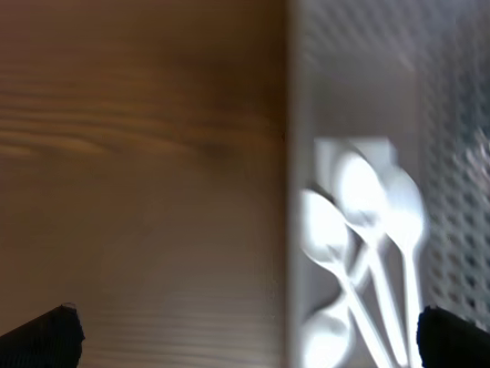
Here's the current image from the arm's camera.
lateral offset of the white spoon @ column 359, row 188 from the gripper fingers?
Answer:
93 millimeters to the right
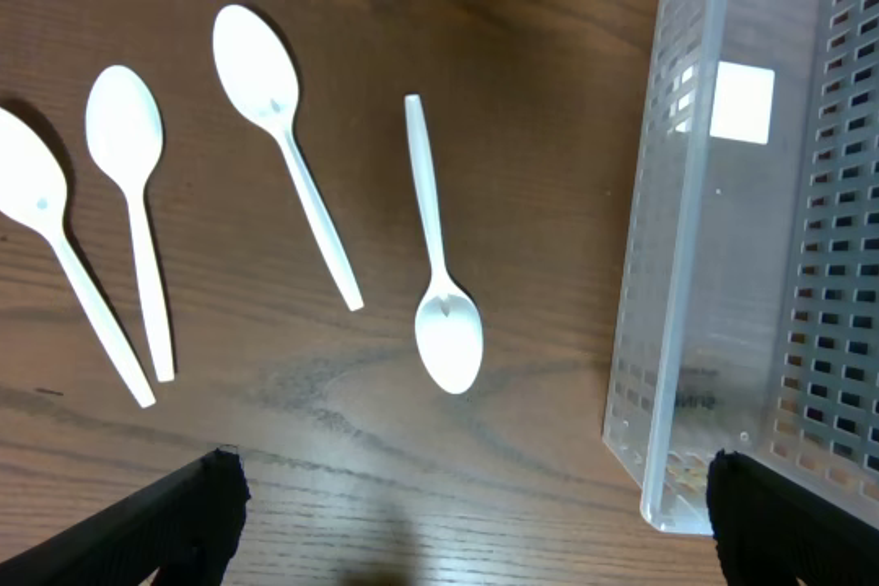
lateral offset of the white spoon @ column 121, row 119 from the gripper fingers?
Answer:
183 millimeters to the left
